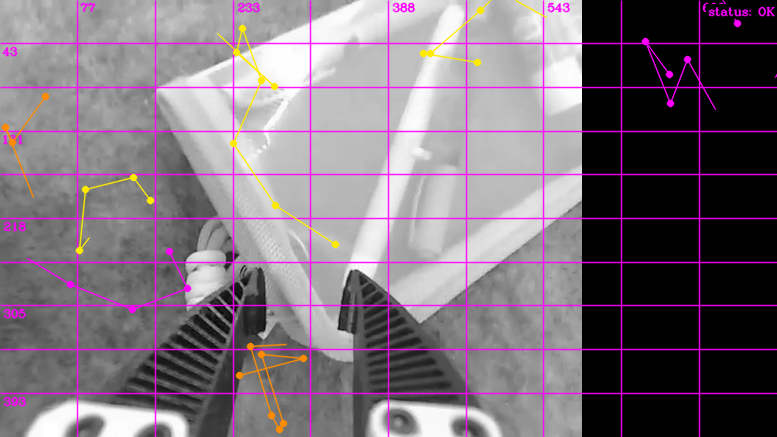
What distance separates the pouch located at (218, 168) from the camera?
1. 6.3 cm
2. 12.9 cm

2.

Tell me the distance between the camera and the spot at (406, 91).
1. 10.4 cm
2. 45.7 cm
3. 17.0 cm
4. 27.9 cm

3.

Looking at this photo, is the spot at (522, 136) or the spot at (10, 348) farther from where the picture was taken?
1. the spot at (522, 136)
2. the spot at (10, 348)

1.

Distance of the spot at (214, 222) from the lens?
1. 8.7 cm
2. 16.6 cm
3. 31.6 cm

2.

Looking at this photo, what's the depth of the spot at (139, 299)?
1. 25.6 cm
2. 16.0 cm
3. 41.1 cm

2.

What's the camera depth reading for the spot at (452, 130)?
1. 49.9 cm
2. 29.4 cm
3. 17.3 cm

3.

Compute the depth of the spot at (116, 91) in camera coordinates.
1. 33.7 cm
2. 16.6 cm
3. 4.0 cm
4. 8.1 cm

2.

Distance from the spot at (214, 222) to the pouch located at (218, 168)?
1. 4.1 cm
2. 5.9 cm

1.

